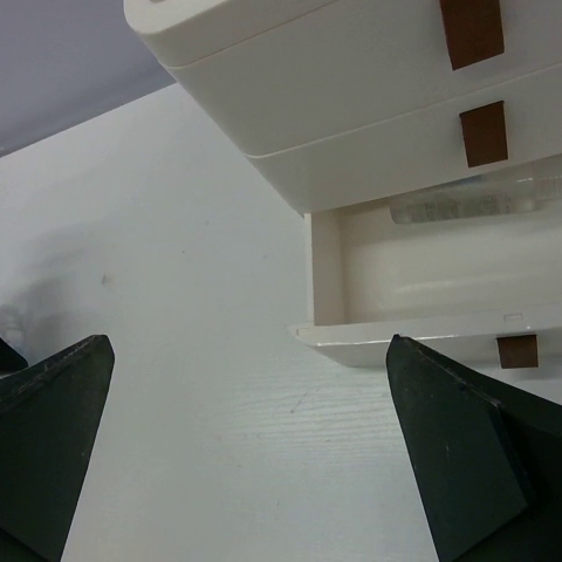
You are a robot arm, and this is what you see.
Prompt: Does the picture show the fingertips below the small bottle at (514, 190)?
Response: yes

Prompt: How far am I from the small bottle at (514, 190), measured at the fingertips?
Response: 0.270 m

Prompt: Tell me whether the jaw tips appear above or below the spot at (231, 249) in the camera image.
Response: below

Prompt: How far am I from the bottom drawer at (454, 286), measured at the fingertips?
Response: 0.243 m

